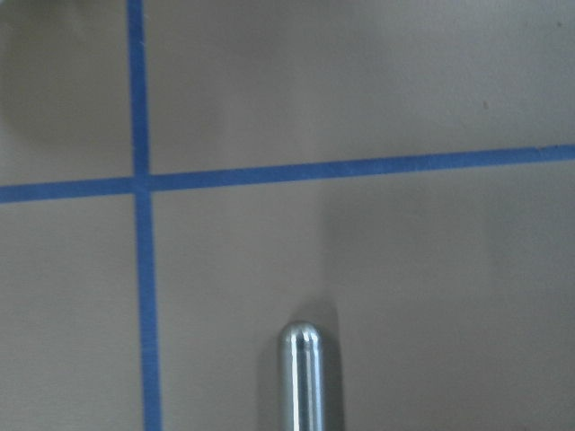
Please give distance of point (48, 370) from point (3, 281).
(1) 55 millimetres (2) 169 millimetres (3) 97 millimetres (4) 295 millimetres
=> (1)
Please give distance of point (145, 397) from point (262, 122).
(1) 87 millimetres (2) 168 millimetres
=> (2)
Please give distance of point (492, 122) from point (93, 30).
(1) 53 millimetres (2) 242 millimetres (3) 113 millimetres
=> (2)
What is the depth value of point (93, 30)?
(1) 244 millimetres (2) 507 millimetres (3) 170 millimetres (4) 352 millimetres
=> (1)
Is the separation between point (48, 370) and the camera under 100 millimetres?
(1) Yes (2) No
=> (2)
What's the z-distance of point (145, 397) from the camera?
(1) 229 millimetres (2) 455 millimetres
=> (1)
Please report the distance between the lens and point (4, 397).
(1) 226 millimetres (2) 392 millimetres
=> (1)
Please report the distance between the lens and point (3, 281).
(1) 472 millimetres (2) 231 millimetres (3) 1969 millimetres (4) 965 millimetres
=> (2)
